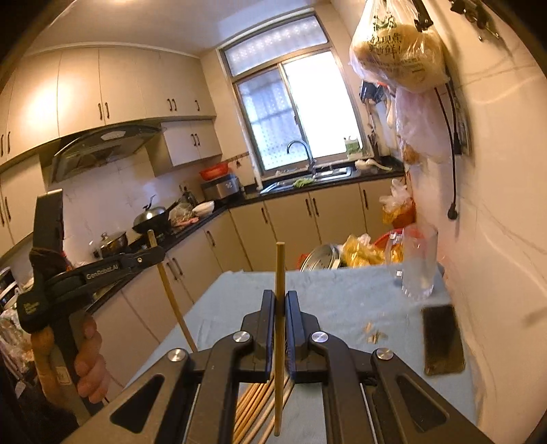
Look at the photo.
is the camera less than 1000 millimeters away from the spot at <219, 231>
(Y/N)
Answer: N
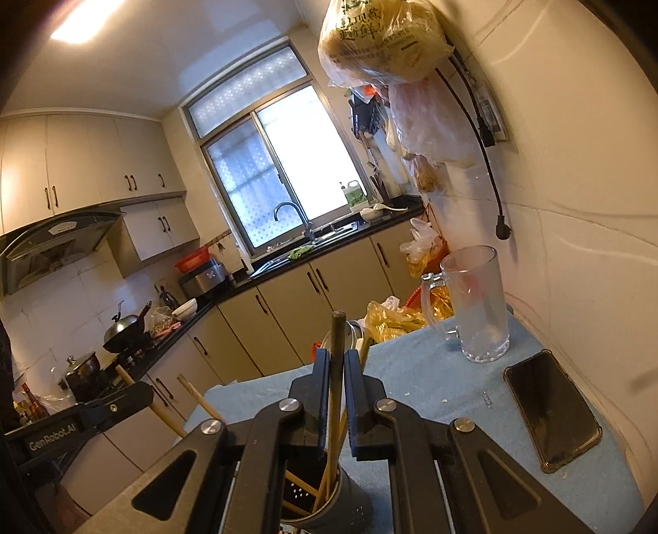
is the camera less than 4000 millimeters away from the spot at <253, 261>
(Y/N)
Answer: Y
